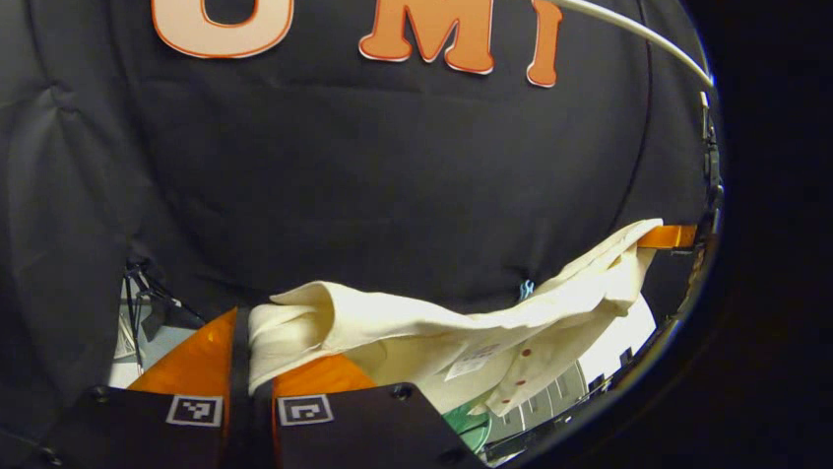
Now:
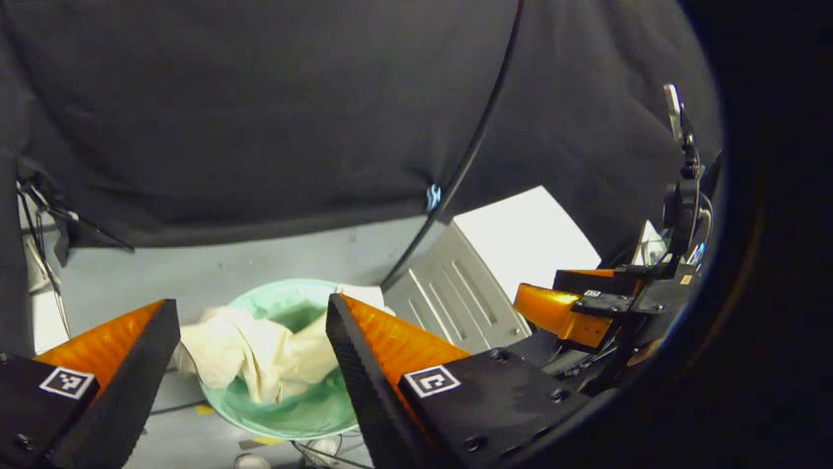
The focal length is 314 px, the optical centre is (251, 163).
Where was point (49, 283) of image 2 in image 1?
[133, 354]
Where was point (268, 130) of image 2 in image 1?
[393, 237]
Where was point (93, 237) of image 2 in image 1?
[187, 320]
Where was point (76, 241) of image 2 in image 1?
[169, 321]
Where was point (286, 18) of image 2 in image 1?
[426, 128]
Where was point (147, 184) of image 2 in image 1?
[259, 281]
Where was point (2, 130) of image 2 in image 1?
[112, 211]
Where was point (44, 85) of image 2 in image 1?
[167, 173]
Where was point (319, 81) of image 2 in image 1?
[448, 189]
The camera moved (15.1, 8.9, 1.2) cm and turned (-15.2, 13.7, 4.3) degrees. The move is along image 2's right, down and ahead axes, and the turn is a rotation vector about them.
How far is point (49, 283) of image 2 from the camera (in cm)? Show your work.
Same point in image 1: (133, 354)
Lens distortion: too large to triangulate
Depth by eye ≈ 96.6 cm
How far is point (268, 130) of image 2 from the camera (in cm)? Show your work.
Same point in image 1: (393, 237)
Lens distortion: too large to triangulate
Depth by eye ≈ 86.4 cm
